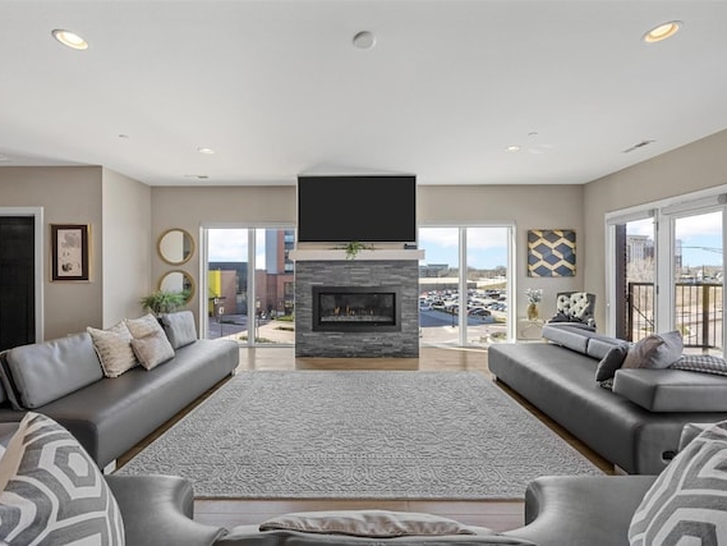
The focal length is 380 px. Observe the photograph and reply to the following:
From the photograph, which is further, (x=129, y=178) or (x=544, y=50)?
(x=129, y=178)

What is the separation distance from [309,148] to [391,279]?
231cm

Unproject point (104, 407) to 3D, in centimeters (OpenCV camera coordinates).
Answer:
(-158, 82, 226)

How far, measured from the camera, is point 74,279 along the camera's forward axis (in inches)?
193

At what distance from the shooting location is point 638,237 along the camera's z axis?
16.8 ft

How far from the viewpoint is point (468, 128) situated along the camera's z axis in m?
3.69

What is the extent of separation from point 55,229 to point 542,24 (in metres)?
5.78

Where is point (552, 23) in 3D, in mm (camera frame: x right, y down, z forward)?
(1043, -1376, 2112)

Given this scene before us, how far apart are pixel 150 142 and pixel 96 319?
254 centimetres

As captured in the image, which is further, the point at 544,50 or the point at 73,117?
the point at 73,117

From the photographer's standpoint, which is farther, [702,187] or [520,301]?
[520,301]

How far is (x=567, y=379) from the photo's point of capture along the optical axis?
2888mm

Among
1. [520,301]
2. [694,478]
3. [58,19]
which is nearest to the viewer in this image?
[694,478]

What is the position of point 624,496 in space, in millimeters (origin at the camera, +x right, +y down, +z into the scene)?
(909, 781, 1341)

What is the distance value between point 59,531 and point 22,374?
203 cm

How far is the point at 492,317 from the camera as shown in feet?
20.8

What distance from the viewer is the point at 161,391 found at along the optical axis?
2.77 meters

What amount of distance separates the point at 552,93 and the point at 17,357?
4057mm

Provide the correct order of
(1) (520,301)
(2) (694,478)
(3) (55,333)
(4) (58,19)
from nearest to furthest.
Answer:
(2) (694,478) → (4) (58,19) → (3) (55,333) → (1) (520,301)

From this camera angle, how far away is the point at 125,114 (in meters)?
3.26

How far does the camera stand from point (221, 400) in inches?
136

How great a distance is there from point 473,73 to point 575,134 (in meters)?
1.85

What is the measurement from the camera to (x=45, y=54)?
2.33 meters
